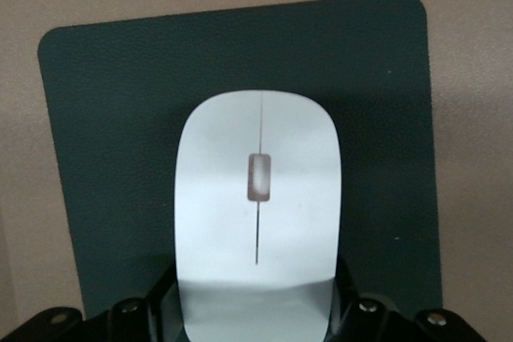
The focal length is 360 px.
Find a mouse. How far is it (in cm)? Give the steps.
Position in the image: (258, 166)
Edge pixels: (174, 226), (339, 226)
Size in pixels = 339 − 174 = 165 px
Real size ≈ 6.2 cm
Depth = focal length × real size ÷ size in pixels = 360 × 6.2 ÷ 165 = 13.5 cm
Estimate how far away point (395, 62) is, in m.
0.156
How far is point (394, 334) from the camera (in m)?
0.106
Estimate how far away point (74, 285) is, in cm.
16.0
